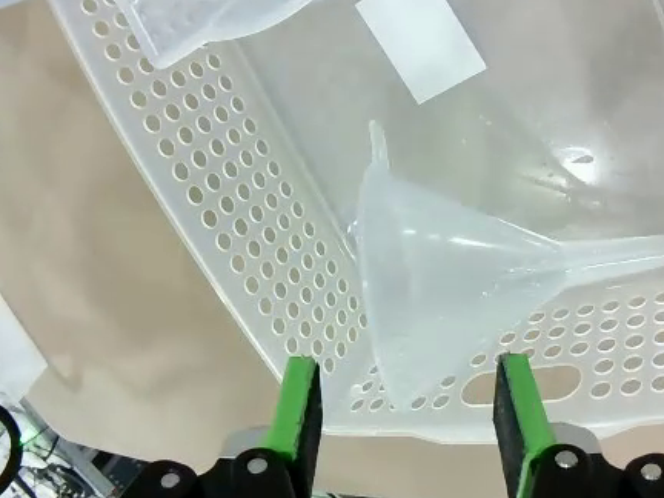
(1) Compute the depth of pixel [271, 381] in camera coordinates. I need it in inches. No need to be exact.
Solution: ~16 inches
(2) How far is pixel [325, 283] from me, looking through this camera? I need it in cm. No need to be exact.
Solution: ~29 centimeters
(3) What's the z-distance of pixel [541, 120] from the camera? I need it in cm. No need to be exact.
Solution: ~21 centimeters
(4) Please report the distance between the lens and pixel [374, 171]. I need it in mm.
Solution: ~264 millimeters
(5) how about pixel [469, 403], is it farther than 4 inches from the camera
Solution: yes
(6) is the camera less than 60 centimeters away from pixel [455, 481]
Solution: yes
